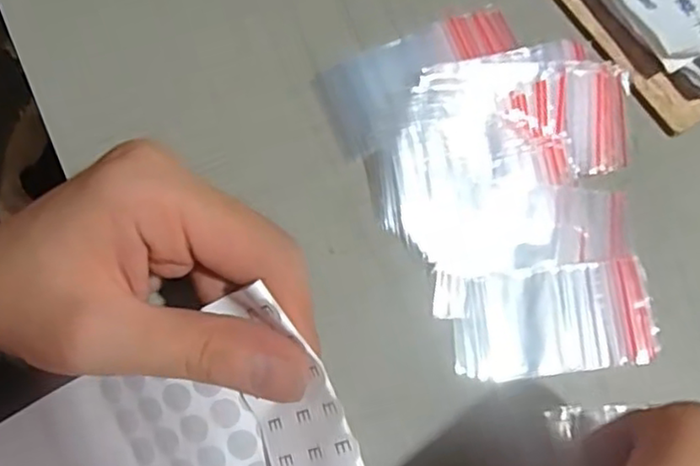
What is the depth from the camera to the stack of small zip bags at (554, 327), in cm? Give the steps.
Edge pixels: (453, 333), (652, 308)
Real size across the line of sight: about 7.6 cm
Apparent size = sqrt((652 - 453)^2 + (333 - 308)^2) = 201 px
Focal length: about 650 px
Depth = focal length * real size / apparent size = 650 * 7.6 / 201 = 24.6 cm
